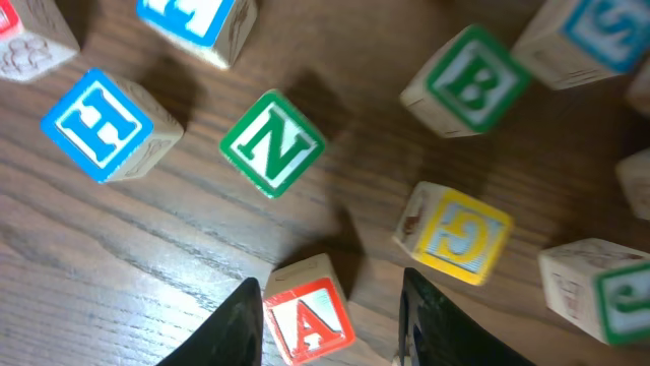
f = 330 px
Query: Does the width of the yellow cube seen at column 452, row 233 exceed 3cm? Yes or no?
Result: yes
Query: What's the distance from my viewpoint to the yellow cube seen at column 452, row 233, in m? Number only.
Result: 0.125
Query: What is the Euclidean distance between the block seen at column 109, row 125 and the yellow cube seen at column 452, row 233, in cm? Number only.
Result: 13.2
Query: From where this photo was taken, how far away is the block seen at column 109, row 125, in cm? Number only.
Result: 11.7
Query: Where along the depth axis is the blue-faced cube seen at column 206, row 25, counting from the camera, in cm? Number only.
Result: 11.5
